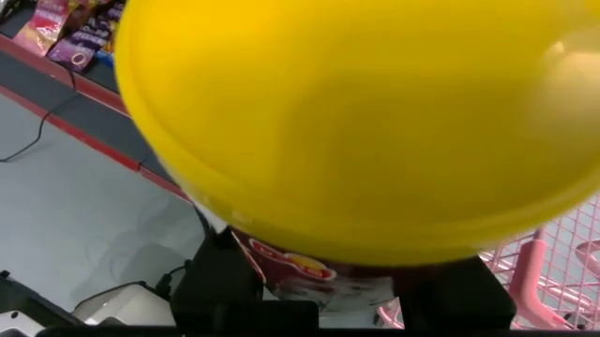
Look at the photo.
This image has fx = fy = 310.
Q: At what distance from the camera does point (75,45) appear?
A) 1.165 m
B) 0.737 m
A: B) 0.737 m
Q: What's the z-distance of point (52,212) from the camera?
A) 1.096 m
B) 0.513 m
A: A) 1.096 m
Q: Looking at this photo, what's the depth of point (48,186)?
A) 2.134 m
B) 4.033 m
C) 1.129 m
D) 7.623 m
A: C) 1.129 m
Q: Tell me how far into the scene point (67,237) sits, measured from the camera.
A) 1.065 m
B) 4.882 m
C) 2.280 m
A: A) 1.065 m
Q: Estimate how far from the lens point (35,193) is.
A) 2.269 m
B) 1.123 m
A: B) 1.123 m
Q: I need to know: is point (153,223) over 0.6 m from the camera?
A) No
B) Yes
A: B) Yes
